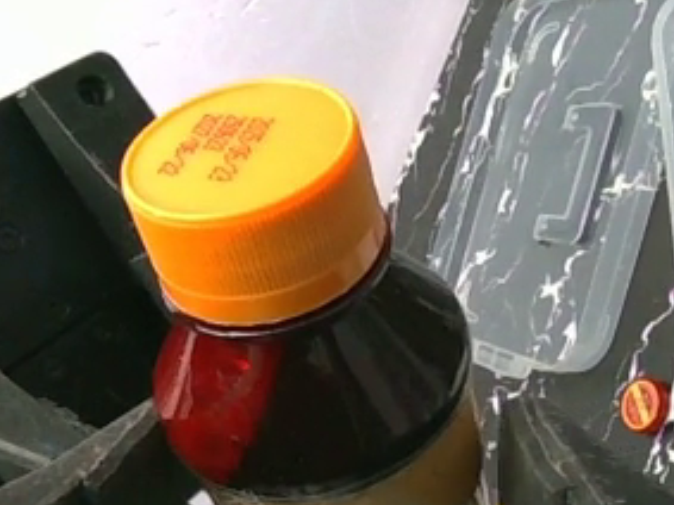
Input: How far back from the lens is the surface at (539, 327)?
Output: Estimated at 52.5 centimeters.
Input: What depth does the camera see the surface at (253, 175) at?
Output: Its depth is about 10.6 centimeters.
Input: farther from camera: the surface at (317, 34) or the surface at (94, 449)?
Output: The surface at (317, 34) is the more distant one.
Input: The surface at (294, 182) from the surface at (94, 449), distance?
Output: Best guess: 4.3 centimeters.
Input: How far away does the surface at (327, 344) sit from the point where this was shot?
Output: Estimated at 11.5 centimeters.
